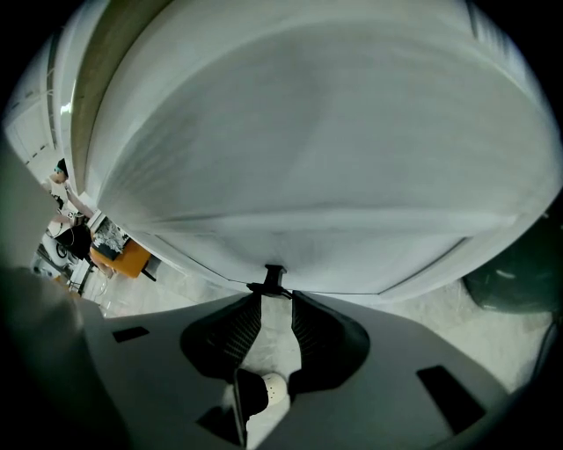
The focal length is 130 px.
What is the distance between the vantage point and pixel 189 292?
68.1 centimetres

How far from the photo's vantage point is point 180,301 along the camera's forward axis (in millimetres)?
657

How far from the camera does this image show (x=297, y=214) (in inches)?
2.62

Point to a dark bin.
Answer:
(515, 281)

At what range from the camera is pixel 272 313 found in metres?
0.53

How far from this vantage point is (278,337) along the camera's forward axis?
0.46m

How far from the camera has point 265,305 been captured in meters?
0.55

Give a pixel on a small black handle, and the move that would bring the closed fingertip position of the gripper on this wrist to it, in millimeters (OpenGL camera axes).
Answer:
(272,279), offset (1, 11, 4)

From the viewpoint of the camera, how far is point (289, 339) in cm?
45.0

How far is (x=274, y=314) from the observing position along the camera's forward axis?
52.4 cm
